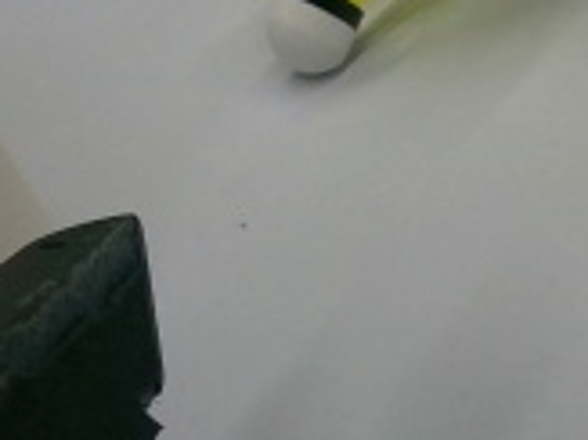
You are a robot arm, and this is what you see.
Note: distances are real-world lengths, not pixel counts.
What distance separates the spot at (445, 160) from the spot at (232, 268)?
61mm

What distance separates the spot at (239, 171) from the spot at (265, 178)?
9mm

What distance separates the spot at (225, 304) from the spot at (304, 423)?
42mm

Could you check which is nearer to the camera, the spot at (355, 41) or the spot at (225, 304)?
The spot at (225, 304)

quick check: the spot at (232, 268) or the spot at (239, 171) closer to cam?
The spot at (232, 268)

farther from camera: the spot at (265, 178) or the spot at (304, 423)?
The spot at (265, 178)

Please report the distance between the lens and the spot at (445, 160).
203mm

